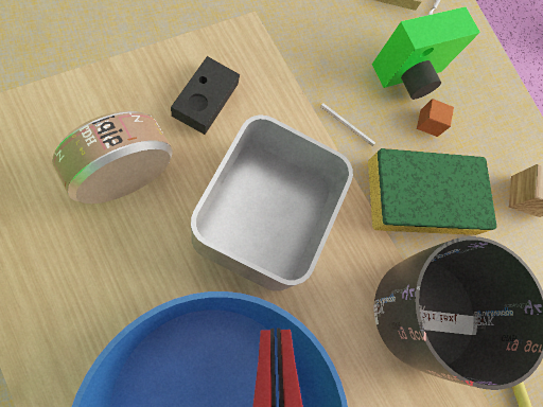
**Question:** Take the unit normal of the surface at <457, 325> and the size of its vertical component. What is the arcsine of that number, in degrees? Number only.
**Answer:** 90

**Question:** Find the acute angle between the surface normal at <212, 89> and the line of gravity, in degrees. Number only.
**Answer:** 0

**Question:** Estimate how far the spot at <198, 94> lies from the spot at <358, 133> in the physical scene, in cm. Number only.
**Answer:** 16.4

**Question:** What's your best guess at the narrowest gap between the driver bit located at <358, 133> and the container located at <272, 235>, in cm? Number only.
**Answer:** 6.2

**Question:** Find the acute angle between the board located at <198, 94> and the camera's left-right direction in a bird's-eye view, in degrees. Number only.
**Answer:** 63

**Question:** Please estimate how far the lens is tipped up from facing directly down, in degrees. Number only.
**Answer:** 20

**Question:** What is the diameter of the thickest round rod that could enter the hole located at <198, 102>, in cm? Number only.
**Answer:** 1.8

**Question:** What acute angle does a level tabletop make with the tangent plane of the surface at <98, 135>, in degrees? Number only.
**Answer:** 5

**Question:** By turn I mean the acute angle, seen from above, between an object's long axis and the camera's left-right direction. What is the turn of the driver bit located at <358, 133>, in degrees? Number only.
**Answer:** 36

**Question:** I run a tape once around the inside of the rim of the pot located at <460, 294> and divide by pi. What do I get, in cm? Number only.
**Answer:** 10.4

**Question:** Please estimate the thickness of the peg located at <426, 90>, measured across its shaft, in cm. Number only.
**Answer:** 3.3

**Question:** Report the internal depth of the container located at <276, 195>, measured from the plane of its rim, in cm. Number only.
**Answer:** 5.4

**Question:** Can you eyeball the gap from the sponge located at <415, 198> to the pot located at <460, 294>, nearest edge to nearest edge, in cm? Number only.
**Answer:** 2.3

